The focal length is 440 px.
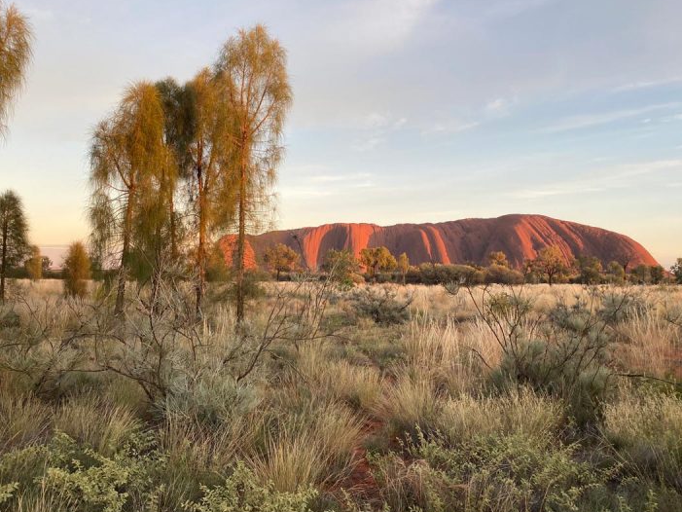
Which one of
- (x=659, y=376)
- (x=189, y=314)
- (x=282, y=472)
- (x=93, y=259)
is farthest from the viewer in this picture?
(x=93, y=259)

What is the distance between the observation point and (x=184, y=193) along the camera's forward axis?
50.9 ft

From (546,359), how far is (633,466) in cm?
260

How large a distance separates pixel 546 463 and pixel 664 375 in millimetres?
4227

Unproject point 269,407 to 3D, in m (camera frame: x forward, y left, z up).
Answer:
(4.29, 0.71, -1.49)

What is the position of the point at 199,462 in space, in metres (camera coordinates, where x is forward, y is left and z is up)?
(2.84, 0.93, -1.36)

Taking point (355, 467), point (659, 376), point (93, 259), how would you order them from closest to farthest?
point (355, 467)
point (659, 376)
point (93, 259)

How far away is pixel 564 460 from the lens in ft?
9.11

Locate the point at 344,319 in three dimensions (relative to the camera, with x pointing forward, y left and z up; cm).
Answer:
(1344, -11, -196)

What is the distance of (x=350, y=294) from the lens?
72.8ft

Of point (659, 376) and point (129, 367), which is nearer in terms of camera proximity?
point (129, 367)

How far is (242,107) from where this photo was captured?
12467mm

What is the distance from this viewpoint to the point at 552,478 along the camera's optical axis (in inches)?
107

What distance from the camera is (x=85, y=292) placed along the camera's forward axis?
23349mm

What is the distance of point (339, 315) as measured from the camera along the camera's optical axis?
14312mm

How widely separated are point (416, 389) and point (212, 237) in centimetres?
1151

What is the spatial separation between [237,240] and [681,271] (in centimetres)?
3857

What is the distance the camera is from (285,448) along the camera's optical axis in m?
3.05

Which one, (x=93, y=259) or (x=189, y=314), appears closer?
(x=189, y=314)

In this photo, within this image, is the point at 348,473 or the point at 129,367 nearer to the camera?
the point at 348,473

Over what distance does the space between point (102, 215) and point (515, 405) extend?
1413 centimetres

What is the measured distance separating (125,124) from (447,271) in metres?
46.5

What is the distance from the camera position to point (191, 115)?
16315 mm
